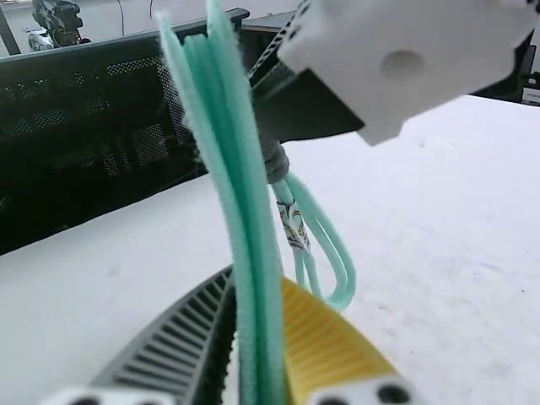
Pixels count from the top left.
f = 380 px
is the spot at pixel (126, 239) more distant from the lens than the spot at pixel (436, 327)
Answer in JSON.

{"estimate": true}

Tell me how far into the scene the spot at pixel (107, 284) sits, measured from the camera. (Unit: mm) Answer in JSON.

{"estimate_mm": 366}

the depth at the spot at pixel (434, 258)? (Unit: mm) Answer in JSON.

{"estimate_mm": 335}

What's the spatial distance between the spot at pixel (126, 239) and the spot at pixel (261, 388)? (Unit: mm) Answer in JSON.

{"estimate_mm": 361}

How far apart are the spot at pixel (107, 284) and the spot at pixel (434, 258) in real space, point to point? (Unit: mm) Answer in JSON.

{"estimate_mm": 303}

I'd like the distance from the camera to the spot at pixel (266, 279). (Unit: mm) Answer in JSON.

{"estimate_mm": 107}

